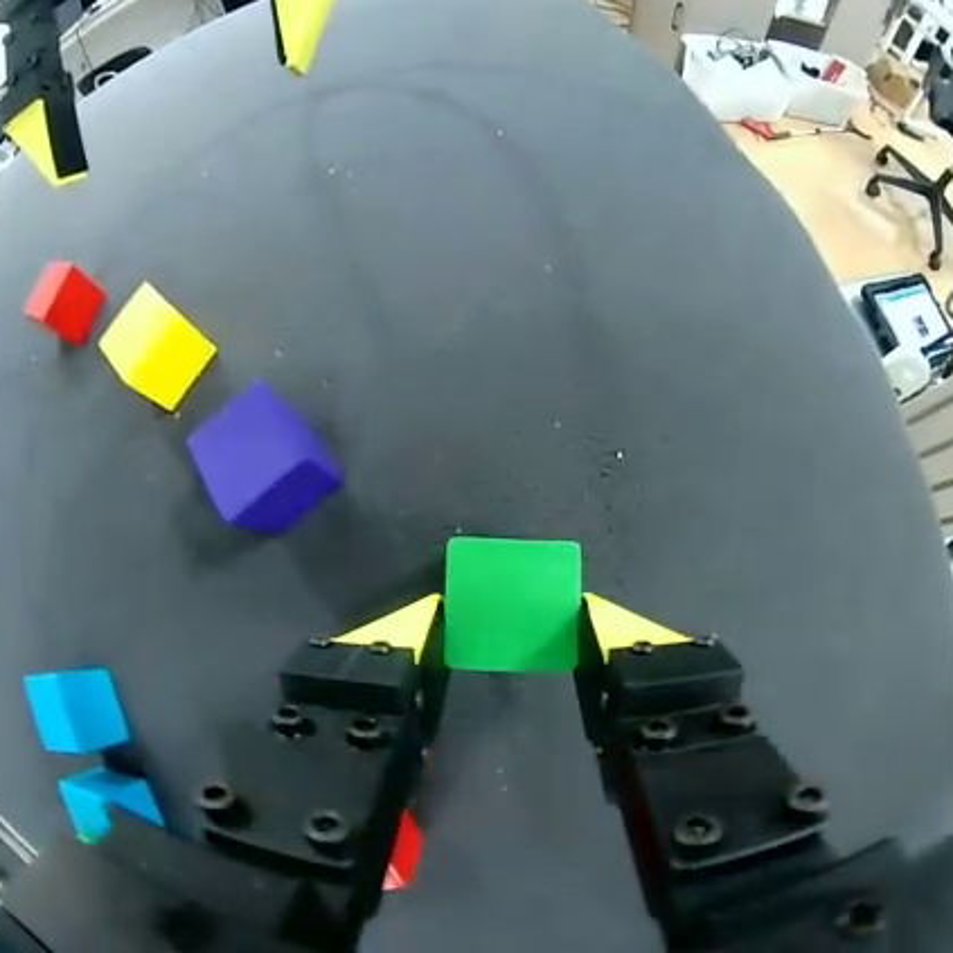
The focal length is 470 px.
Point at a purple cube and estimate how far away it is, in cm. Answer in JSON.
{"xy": [266, 467], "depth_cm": 11.1}
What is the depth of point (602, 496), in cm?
13.9
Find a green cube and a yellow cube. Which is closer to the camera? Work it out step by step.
Green cube: pixel (512, 591), depth ≈ 10.4 cm
Yellow cube: pixel (156, 350), depth ≈ 12.6 cm
Comparison: 10.4 < 12.6
Answer: green cube
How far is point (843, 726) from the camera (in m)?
0.110
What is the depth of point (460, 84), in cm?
20.6
